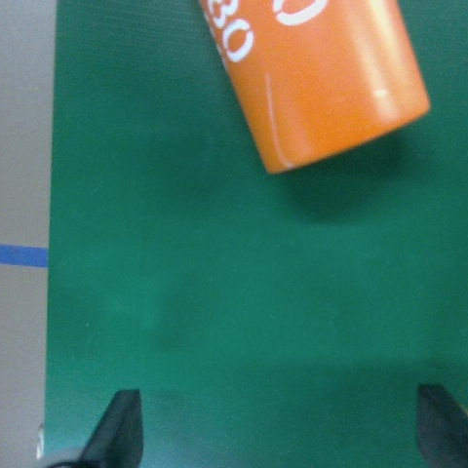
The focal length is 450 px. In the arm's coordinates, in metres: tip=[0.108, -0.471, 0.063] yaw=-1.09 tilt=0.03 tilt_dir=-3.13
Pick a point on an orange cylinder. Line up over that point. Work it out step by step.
Orange cylinder: pixel (324, 72)
Where the gripper would land: (276, 397)
Offset right in the picture ≈ 0.012 m
Offset up in the picture ≈ 0.102 m
Picture right, in the arm's axes = (cos(yaw), sin(yaw)) = (cos(-1.09), sin(-1.09)) = (0.462, -0.887)
Picture up, in the arm's axes = (-sin(yaw), cos(yaw)) = (0.887, 0.462)
Move = offset right × picture right + offset up × picture up = 0.012 × (0.462, -0.887) + 0.102 × (0.887, 0.462) = (0.096, 0.036) m
Goal = tip + move = (0.108, -0.471) + (0.096, 0.036) = (0.204, -0.435) m
Length of the move = √(0.096² + 0.036²) = 0.103 m
Lined up before the move (within 0.02 m)? 0.103 ≥ 0.02, so no
